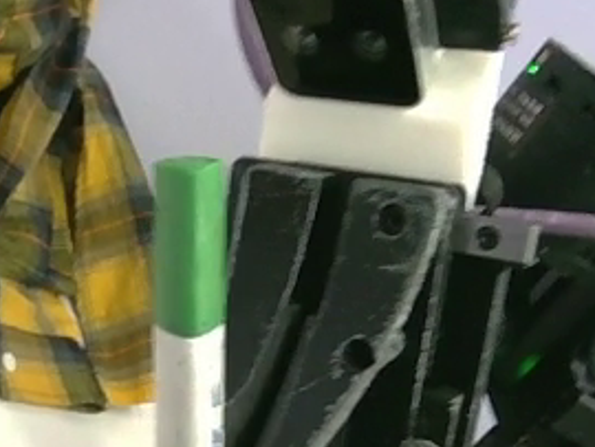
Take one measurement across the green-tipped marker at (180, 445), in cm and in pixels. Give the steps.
True size ≈ 1.3 cm
Endpoints: (157, 445), (223, 445)
Apparent size = 223 − 157 = 66 px
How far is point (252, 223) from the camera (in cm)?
21.4
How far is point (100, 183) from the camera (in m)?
0.655
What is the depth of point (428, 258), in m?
0.195
